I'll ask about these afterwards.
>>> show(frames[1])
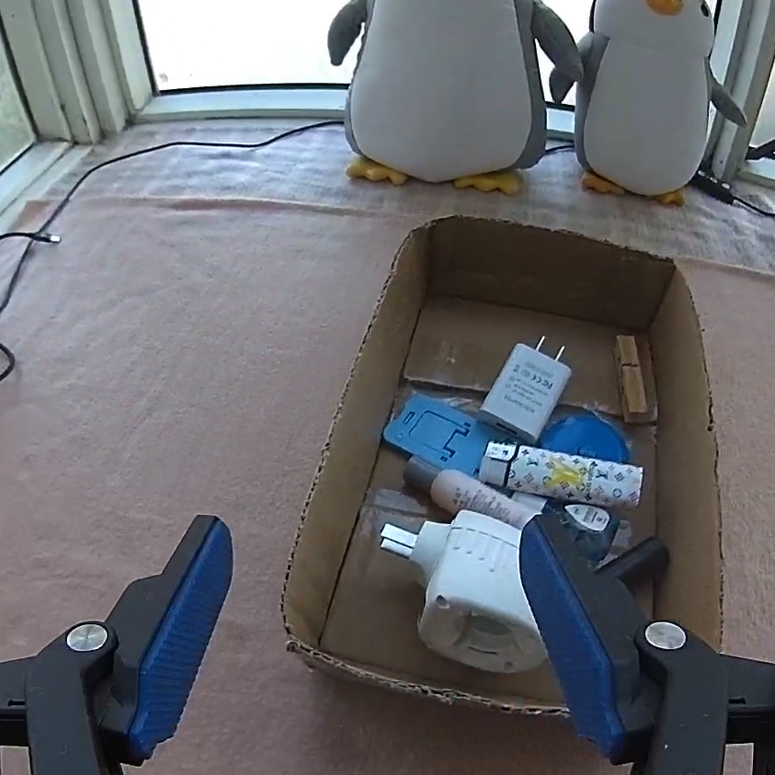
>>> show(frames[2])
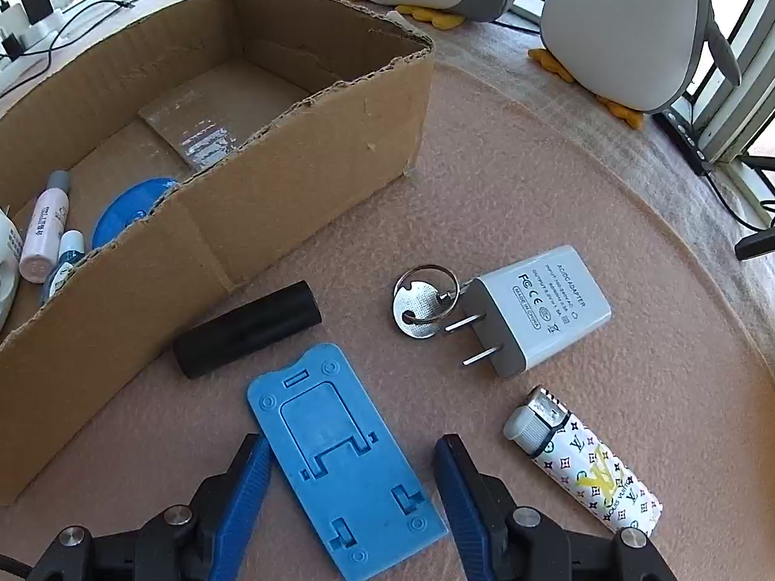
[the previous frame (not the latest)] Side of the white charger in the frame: right.
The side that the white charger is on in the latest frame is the right.
